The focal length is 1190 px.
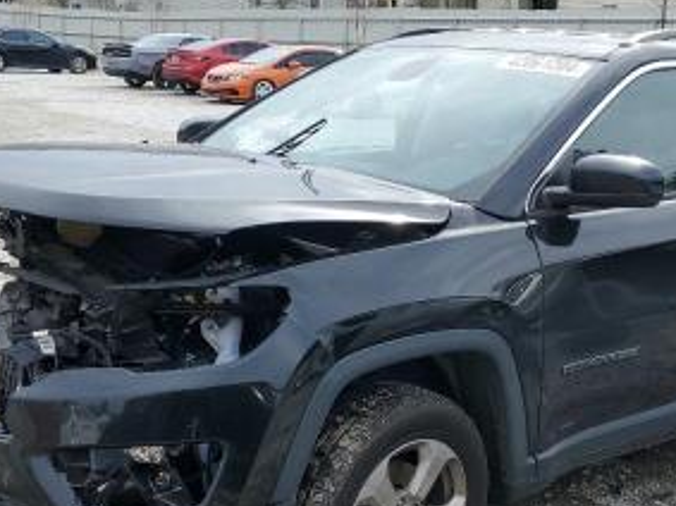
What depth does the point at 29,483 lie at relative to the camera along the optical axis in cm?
301

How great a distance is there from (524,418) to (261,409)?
1021 mm

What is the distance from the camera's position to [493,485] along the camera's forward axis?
12.2ft

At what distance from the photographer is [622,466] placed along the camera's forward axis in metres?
4.99

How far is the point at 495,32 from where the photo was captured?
189 inches

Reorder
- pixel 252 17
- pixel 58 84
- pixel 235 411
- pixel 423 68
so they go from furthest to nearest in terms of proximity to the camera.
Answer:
pixel 252 17
pixel 58 84
pixel 423 68
pixel 235 411

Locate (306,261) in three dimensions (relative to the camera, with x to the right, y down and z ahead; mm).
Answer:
(-82, 24, 3184)

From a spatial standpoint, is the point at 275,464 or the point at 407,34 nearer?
the point at 275,464

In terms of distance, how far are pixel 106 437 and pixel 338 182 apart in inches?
45.7

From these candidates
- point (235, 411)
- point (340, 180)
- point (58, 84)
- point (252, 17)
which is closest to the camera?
point (235, 411)

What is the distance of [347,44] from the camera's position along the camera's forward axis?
38.8 metres

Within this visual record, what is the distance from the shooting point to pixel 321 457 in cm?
320

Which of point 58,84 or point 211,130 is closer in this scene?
point 211,130

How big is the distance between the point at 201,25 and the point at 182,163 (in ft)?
153

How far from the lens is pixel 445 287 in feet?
11.1

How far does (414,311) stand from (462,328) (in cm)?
20

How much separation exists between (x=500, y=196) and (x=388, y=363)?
741 mm

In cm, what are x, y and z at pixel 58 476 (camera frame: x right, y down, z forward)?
(-71, 57, 300)

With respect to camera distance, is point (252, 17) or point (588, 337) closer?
point (588, 337)

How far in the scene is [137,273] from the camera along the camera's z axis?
3349 mm

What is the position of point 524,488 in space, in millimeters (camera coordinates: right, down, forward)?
(597, 753, 3726)

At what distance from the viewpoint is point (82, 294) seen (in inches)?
132

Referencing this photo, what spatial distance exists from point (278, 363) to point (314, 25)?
1557 inches
